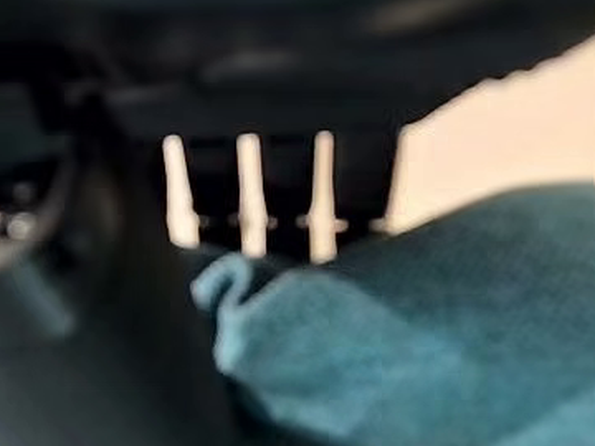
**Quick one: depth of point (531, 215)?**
The camera is 103 mm from point (531, 215).

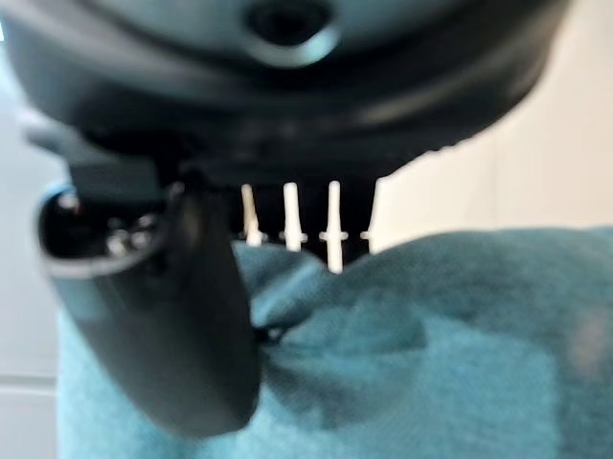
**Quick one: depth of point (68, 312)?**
The camera is 66 mm from point (68, 312).

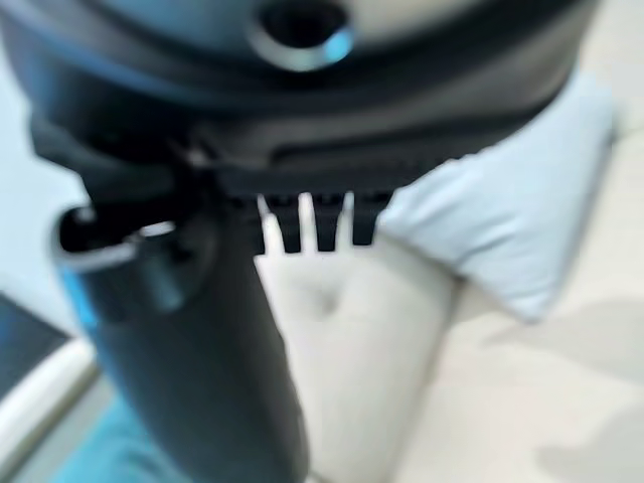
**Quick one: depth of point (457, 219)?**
The camera is 338 mm from point (457, 219).

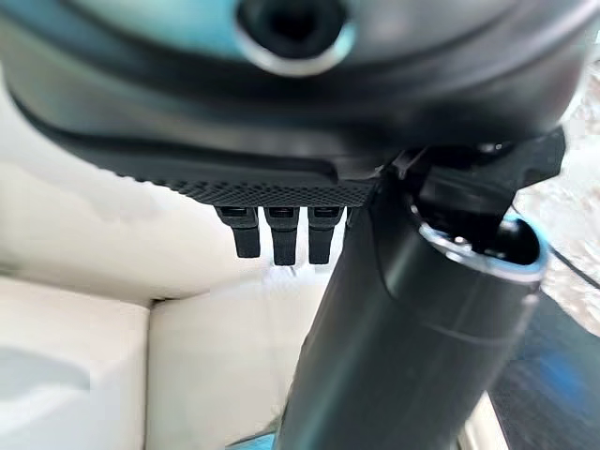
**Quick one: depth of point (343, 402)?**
The camera is 78 mm from point (343, 402).

